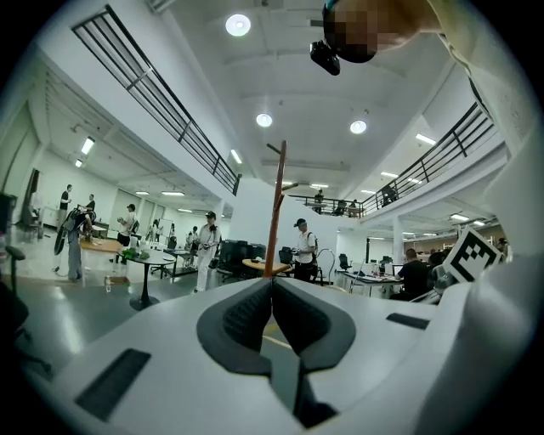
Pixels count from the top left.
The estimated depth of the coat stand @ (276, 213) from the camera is 1.9 feet.
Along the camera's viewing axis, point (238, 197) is 17.8 feet out.
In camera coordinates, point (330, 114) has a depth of 12.6 feet.
